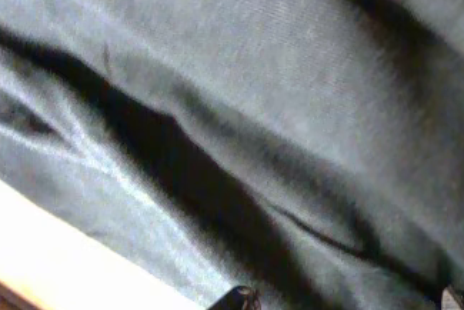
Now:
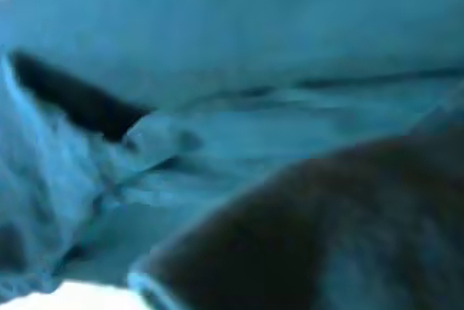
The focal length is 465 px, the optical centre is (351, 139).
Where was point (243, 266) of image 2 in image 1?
out of view
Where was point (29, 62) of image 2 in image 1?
out of view
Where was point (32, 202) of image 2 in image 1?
out of view
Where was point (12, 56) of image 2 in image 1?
out of view
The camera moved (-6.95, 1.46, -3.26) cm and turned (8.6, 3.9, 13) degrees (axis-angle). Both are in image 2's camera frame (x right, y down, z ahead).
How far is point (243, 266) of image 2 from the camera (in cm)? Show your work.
In image 1: out of view, so can't triangulate
Depth by eye ≈ 9.9 cm
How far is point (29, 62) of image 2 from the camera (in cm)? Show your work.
In image 1: out of view, so can't triangulate
Depth by eye ≈ 21.0 cm
